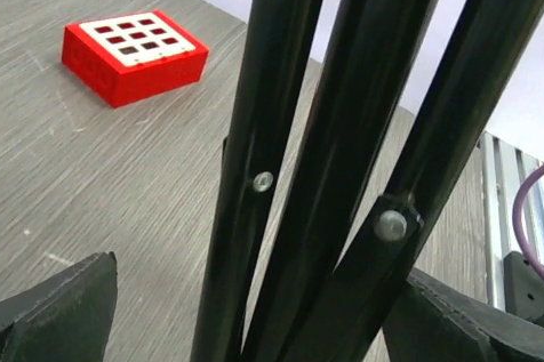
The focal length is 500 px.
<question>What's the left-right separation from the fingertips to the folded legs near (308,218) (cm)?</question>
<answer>It comes to 1.3 cm to the right.</answer>
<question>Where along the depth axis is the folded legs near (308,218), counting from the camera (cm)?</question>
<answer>That's 10.2 cm.</answer>
